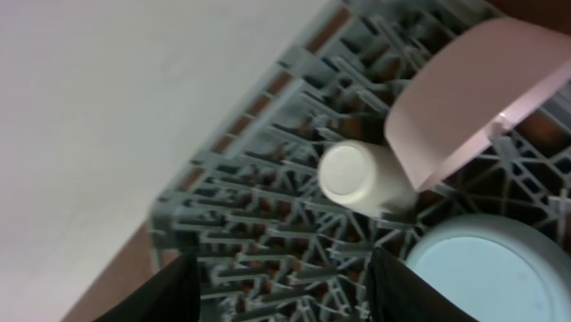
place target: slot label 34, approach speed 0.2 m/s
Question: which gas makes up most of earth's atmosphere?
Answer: Nitrogen

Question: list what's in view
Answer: A dark rack, a small white cylindrical item, a pale pinkish dish, a pale bluish round dish, a pale surface and dark gripper fingers.

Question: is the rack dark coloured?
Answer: Yes, the rack is dark.

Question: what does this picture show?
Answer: A close view from a gripper of a dark rack with a few pale dishes and a small white cylindrical item in it, beside a blurry pale surface.

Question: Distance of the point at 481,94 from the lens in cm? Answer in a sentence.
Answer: It's about 15.6 centimeters away.

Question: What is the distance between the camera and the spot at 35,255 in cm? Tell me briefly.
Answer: Approximately 64.3 centimeters.

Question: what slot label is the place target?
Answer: The place target is slot label 34.

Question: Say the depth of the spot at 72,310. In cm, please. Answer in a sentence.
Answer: I'd estimate 86.1 centimeters.

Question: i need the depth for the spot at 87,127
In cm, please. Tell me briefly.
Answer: Depth: 47.1 centimeters.

